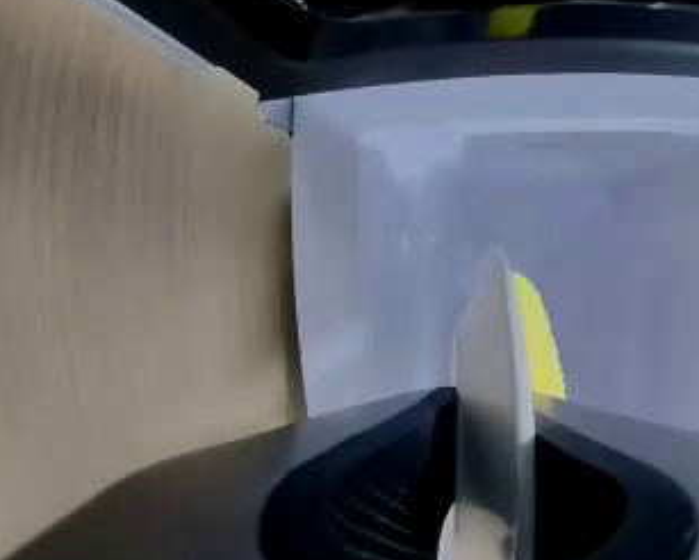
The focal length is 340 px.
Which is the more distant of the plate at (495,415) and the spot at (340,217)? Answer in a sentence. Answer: Measured from the camera, the farther of the plate at (495,415) and the spot at (340,217) is the spot at (340,217).
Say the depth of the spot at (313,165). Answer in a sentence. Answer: The spot at (313,165) appears at a camera distance of 13.4 cm.
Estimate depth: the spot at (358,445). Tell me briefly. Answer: The depth of the spot at (358,445) is 7.9 cm.
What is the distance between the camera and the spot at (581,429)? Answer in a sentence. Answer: The z-distance from the camera to the spot at (581,429) is 6.8 cm.
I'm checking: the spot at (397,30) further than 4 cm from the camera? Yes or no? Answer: Yes
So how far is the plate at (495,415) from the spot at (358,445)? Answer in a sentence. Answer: The distance of the plate at (495,415) from the spot at (358,445) is about 3.8 cm.
